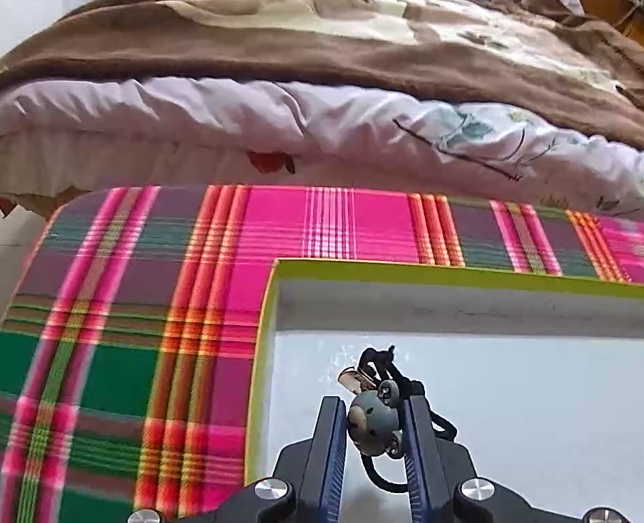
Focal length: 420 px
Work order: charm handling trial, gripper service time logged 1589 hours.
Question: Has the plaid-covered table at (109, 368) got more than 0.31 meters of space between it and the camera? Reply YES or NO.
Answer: NO

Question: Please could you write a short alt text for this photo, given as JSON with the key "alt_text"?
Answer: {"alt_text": "A robotic gripper holding a small grey charm on a black cord above a green-rimmed tray, with a bed in the background"}

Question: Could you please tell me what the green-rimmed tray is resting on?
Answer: A colourful plaid cloth

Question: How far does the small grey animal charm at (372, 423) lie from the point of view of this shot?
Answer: About 0.115 meters

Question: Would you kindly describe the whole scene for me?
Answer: A gripper holds a small grey object with a black cord over a shallow, white-bottomed tray with a green rim. The tray sits on a bright plaid cloth in pink, green, orange and purple. Behind it is a bed with a pale floral cover and a brown blanket.

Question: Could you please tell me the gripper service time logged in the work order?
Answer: 1589 hours

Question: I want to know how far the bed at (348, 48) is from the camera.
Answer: About 0.676 meters

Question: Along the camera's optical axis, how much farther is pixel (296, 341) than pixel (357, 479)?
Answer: About 0.049 meters

